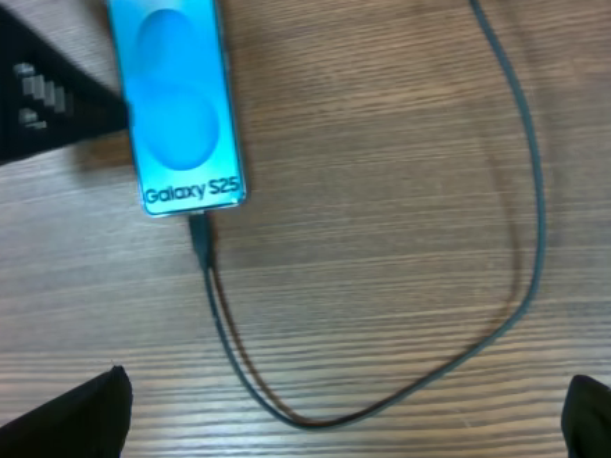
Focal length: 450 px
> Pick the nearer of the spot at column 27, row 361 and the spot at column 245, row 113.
the spot at column 245, row 113
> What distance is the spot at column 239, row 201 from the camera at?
approx. 0.279 metres
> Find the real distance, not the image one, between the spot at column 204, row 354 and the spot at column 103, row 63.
approx. 0.197 metres
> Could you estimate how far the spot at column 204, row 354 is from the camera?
approx. 0.302 metres
